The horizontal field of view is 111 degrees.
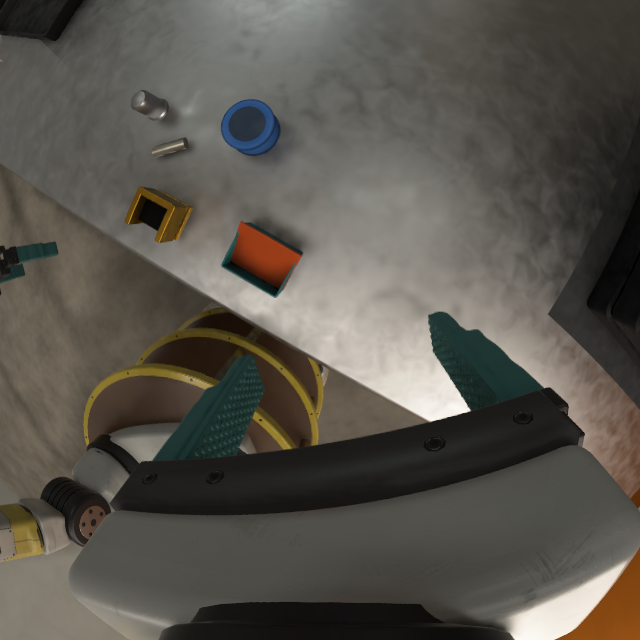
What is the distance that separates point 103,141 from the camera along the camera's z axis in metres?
0.602

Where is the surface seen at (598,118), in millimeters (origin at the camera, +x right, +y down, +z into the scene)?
(693, -501, 499)

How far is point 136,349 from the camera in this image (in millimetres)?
1564

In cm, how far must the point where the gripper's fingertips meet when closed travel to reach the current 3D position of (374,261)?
49.9

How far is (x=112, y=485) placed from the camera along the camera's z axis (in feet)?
1.659

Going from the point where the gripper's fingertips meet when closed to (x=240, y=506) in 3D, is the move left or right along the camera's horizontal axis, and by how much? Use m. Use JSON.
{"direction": "left", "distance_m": 0.029}

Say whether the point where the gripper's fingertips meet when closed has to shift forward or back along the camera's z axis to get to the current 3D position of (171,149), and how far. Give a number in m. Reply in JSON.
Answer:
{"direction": "forward", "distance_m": 0.402}

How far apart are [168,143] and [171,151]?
0.064 ft

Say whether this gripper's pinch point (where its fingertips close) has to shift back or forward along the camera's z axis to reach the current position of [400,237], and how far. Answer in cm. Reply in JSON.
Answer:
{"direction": "forward", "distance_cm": 45.2}

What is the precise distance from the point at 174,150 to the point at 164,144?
2.8cm

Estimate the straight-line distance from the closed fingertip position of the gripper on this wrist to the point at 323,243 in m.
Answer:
0.497

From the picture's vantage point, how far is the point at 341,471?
0.063m

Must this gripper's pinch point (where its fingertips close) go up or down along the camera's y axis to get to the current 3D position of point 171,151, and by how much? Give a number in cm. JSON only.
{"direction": "up", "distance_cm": 37.9}

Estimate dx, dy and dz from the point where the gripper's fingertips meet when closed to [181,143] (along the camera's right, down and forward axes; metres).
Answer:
(-0.302, -0.388, 0.395)

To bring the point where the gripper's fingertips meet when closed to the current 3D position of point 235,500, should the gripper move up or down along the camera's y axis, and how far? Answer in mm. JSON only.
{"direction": "down", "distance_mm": 18}

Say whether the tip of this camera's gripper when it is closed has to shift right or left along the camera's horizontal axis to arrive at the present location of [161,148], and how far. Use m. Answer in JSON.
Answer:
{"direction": "left", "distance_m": 0.352}

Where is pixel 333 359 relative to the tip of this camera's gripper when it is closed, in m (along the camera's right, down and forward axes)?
(0.017, 0.067, 0.537)

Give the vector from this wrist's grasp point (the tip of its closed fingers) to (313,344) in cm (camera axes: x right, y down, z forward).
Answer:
(-2.7, 3.4, 52.9)

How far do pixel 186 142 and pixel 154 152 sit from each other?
75mm

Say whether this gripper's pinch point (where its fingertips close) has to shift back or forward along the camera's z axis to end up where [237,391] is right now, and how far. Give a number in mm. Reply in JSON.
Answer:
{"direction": "back", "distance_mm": 30}
